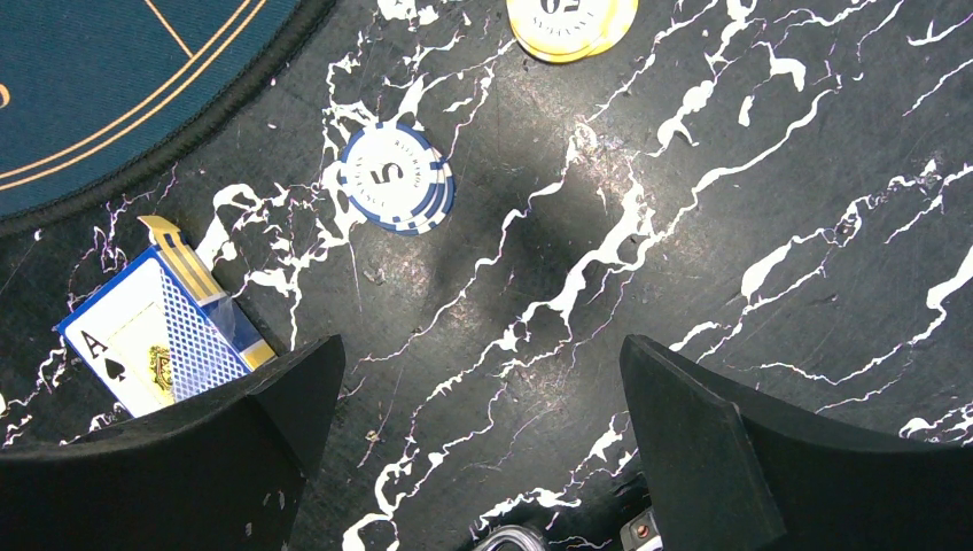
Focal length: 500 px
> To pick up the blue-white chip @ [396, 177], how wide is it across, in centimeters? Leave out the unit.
3.9
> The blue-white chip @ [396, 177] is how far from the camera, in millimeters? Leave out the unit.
200
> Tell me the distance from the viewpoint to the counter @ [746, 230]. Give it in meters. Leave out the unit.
0.201
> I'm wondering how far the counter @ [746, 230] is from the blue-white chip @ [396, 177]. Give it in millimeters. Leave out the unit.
144
